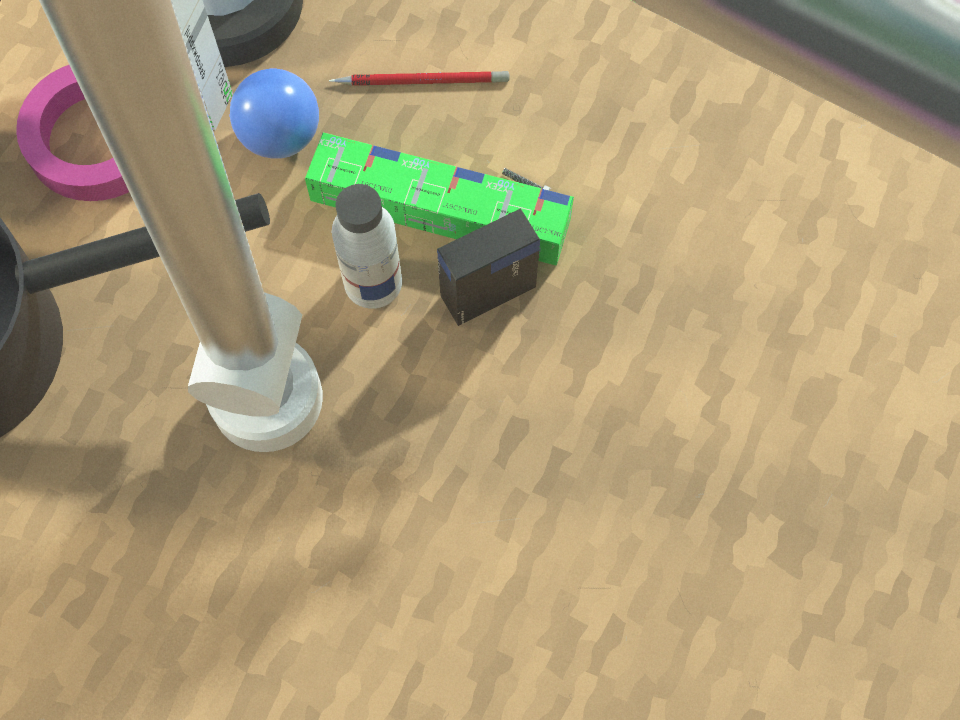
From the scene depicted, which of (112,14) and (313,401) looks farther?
(313,401)

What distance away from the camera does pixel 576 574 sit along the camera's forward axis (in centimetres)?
88.2

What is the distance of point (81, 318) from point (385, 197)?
24.1 cm

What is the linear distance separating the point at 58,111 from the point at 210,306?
1.263 feet

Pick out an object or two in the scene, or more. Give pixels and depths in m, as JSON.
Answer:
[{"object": "pen", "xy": [424, 78], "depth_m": 1.016}]

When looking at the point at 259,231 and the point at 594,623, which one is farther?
the point at 259,231

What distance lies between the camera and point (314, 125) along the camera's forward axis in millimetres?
968

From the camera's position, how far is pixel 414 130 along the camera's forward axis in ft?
3.308

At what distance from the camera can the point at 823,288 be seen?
3.146 feet

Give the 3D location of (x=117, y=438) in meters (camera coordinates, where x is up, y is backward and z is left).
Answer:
(-0.056, -0.918, 0.257)

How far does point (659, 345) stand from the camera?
94.3 centimetres

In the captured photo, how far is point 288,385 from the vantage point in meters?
0.879

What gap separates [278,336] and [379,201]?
0.365 ft

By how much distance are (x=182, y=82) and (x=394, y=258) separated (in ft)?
1.255

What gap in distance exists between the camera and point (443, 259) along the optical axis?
2.886ft

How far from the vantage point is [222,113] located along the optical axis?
39.82 inches

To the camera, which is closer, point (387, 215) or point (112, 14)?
point (112, 14)

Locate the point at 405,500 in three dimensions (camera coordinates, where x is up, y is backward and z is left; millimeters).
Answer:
(-98, -901, 52)
